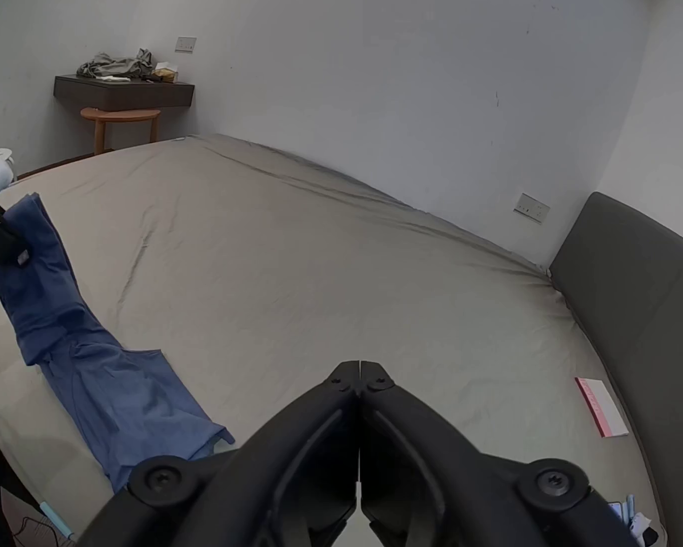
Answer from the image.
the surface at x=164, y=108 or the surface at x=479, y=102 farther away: The surface at x=164, y=108
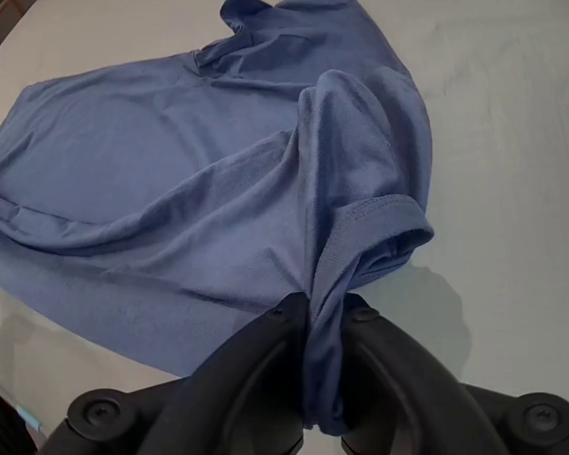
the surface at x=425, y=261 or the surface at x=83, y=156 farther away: The surface at x=83, y=156
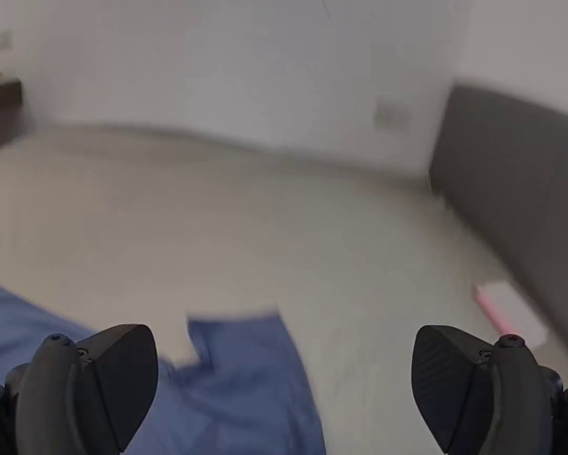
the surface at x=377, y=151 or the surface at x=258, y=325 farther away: The surface at x=377, y=151
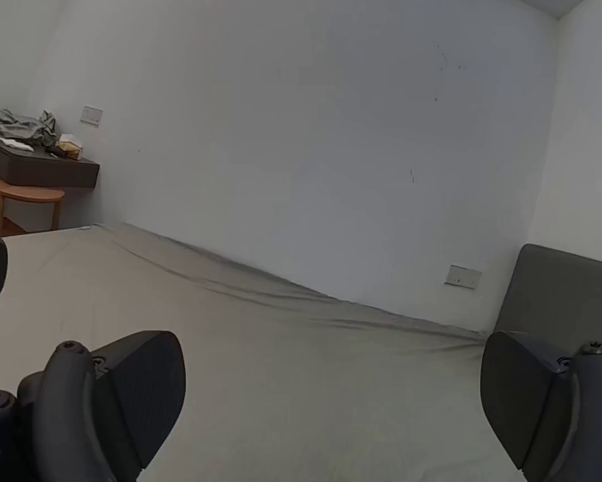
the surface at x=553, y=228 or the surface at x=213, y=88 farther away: The surface at x=213, y=88
